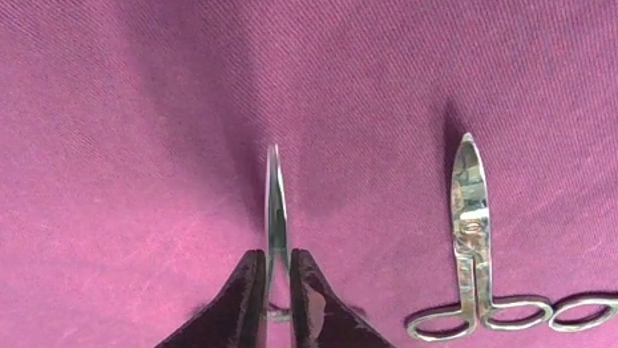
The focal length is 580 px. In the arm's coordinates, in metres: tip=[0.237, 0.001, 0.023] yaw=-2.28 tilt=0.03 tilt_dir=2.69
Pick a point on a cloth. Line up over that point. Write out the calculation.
Cloth: pixel (27, 45)
Where the gripper would land: (276, 227)
Error right in the picture ≈ -0.046 m
Error up in the picture ≈ 0.060 m
Picture right, in the arm's axes = (cos(yaw), sin(yaw)) = (cos(-2.28), sin(-2.28)) = (-0.651, -0.759)
Picture up, in the arm's axes = (-sin(yaw), cos(yaw)) = (0.759, -0.651)
Move = error right · picture right + error up · picture up = -0.046 · (-0.651, -0.759) + 0.060 · (0.759, -0.651) = (0.075, -0.004) m
Target = tip + move = (0.237, 0.001) + (0.075, -0.004) = (0.312, -0.003) m
Length of the move = √(0.075² + (-0.004)²) = 0.075 m
Lined up already (within 0.02 m)? 0.075 ≥ 0.02, so no
